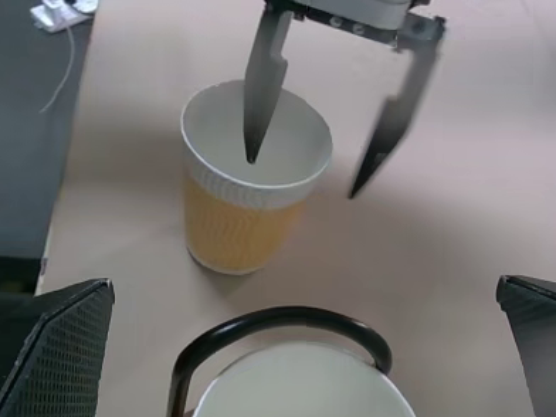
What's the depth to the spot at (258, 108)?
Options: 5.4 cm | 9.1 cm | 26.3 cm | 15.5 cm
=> 26.3 cm
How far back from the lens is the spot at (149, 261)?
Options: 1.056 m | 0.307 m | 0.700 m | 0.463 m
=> 0.307 m
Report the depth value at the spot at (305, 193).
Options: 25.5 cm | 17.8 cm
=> 25.5 cm
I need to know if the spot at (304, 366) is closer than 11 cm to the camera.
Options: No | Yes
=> No
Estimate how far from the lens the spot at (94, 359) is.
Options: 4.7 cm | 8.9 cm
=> 8.9 cm
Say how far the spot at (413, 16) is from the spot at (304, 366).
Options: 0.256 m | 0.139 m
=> 0.139 m
